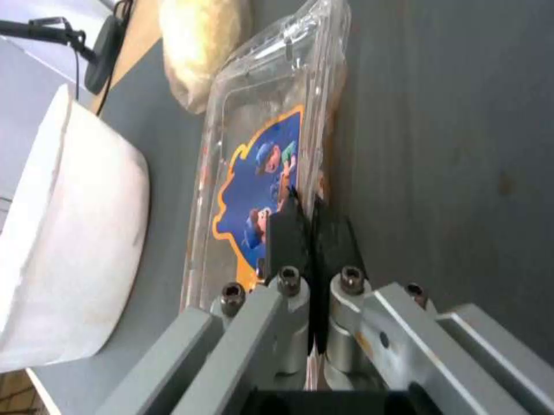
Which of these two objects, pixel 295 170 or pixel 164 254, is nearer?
pixel 295 170

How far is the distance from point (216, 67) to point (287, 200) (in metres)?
0.141

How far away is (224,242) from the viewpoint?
0.584 feet

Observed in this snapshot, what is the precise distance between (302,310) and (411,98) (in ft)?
0.328

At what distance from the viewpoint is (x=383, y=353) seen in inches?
3.08

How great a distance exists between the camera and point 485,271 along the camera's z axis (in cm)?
10.4

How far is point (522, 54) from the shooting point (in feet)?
0.367

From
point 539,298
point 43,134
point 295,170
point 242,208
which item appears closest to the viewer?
point 539,298

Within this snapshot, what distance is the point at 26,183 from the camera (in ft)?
1.173

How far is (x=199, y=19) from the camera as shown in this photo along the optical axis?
0.736ft

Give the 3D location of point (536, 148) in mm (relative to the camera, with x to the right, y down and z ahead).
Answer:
(96, -17, 102)

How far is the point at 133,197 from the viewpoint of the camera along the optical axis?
28.3 centimetres

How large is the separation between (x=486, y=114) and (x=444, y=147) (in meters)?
0.018

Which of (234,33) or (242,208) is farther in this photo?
(234,33)

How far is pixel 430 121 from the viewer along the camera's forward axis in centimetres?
13.0

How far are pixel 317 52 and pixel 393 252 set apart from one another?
9.0 centimetres

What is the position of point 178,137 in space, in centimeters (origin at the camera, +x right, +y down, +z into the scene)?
(-10.2, -5.5, 29.0)

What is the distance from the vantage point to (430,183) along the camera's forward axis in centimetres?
12.4

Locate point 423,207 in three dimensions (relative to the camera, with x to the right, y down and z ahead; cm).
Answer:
(6.4, 0.0, 12.3)

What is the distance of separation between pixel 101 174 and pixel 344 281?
25.0 cm

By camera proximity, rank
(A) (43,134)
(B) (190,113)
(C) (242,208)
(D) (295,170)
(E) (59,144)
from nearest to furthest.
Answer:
(D) (295,170) → (C) (242,208) → (E) (59,144) → (B) (190,113) → (A) (43,134)

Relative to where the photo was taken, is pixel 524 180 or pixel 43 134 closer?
pixel 524 180

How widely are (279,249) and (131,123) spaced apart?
0.390 m
